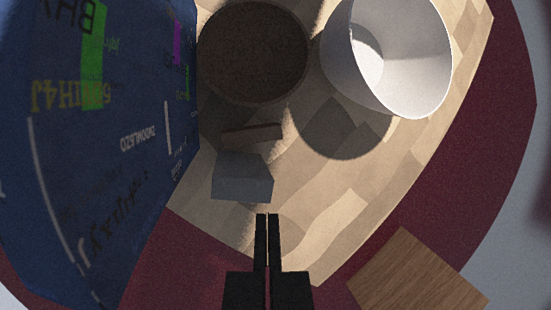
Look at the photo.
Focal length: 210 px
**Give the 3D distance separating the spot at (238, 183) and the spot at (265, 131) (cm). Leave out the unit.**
6.7

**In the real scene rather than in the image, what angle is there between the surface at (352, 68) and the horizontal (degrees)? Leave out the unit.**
89

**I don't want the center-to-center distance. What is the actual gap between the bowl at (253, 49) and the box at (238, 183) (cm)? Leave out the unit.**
4.8

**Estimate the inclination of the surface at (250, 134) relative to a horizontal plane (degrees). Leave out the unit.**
1

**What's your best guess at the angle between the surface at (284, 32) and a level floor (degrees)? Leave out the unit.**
52

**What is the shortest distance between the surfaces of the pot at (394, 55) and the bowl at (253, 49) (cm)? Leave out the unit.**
1.1

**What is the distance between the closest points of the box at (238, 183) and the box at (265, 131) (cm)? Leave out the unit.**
0.7

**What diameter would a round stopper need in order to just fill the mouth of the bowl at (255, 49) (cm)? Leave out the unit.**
9.1

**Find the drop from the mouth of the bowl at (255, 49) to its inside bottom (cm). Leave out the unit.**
3.6

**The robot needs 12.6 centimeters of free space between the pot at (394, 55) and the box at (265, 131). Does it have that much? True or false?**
false

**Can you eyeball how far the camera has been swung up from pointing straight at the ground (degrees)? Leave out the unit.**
19

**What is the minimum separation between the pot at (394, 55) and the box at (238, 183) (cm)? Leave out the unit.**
9.1

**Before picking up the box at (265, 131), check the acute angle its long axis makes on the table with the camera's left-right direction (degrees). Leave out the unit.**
6

